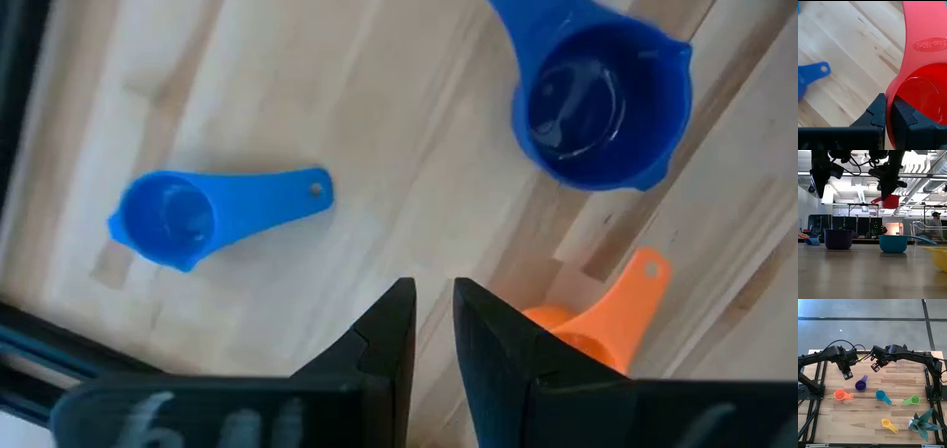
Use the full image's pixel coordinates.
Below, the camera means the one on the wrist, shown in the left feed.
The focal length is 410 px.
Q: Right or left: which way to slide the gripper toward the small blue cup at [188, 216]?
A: left
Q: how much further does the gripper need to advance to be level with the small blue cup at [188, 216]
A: 16.5 cm
